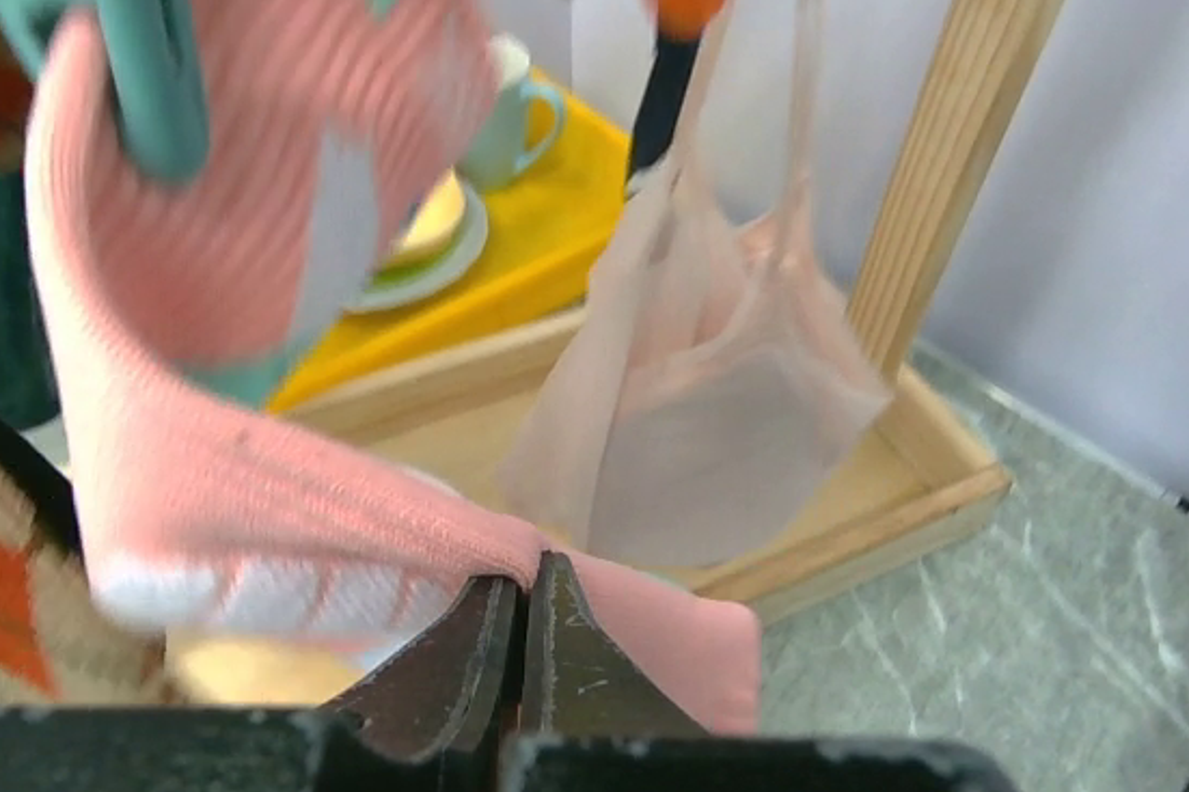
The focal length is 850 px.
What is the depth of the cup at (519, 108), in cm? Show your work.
Actual size ≈ 9.8 cm
Edge pixels: (500, 185), (530, 66)
Size in the image = √((530 - 500)² + (185 - 66)²) = 123 px
Distance = focal length × actual size / size in the image = 850 × 9.8 / 123 = 67.7 cm
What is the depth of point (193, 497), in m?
0.113
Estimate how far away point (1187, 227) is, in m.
0.500
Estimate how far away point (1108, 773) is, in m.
0.448
